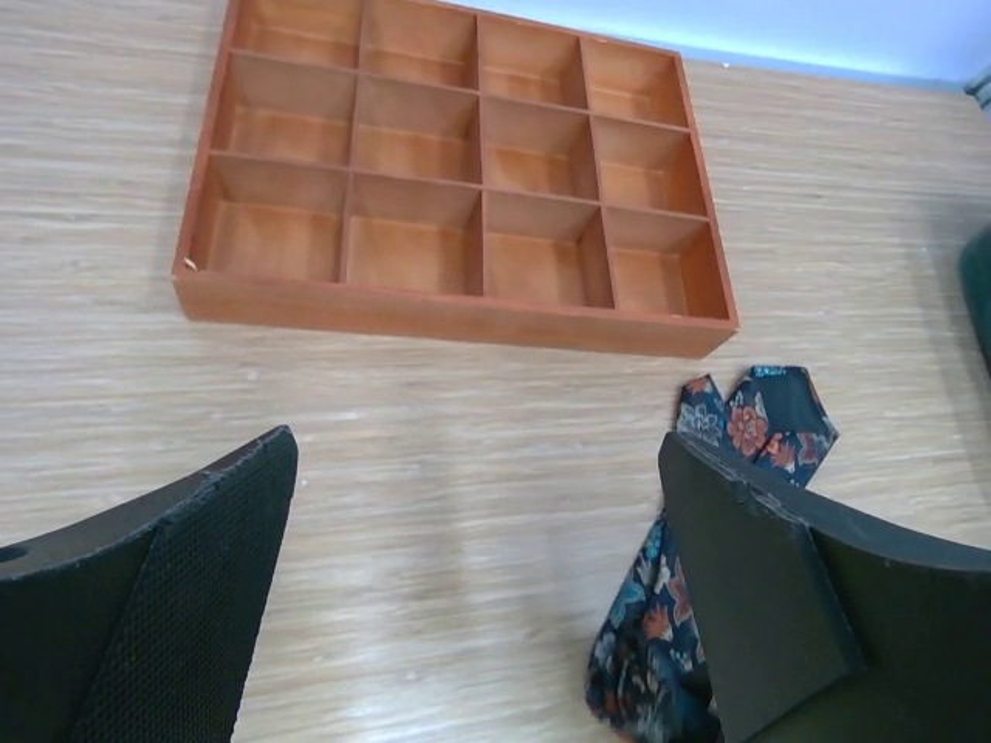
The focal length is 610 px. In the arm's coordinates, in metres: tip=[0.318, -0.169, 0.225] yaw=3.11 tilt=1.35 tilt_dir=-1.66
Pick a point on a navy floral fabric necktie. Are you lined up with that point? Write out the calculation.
Navy floral fabric necktie: at (648, 688)
Going straight down, the gripper lands at: (392, 575)
Offset right in the image: about 0.130 m
Offset up in the image: about -0.056 m
Image right, in the arm's axes = (cos(yaw), sin(yaw)) = (cos(3.11), sin(3.11)) = (-1.000, 0.032)
Image up, in the arm's axes = (-sin(yaw), cos(yaw)) = (-0.032, -1.000)
Move = offset right * image right + offset up * image up = 0.130 * (-1.000, 0.032) + (-0.056) * (-0.032, -1.000) = (-0.128, 0.060) m
Goal = tip + move = (0.318, -0.169) + (-0.128, 0.060) = (0.190, -0.109) m
Distance to move = sqrt((-0.128)^2 + 0.060^2) = 0.141 m
Lined up (within 0.02 m)? 0.141 >= 0.02, so no
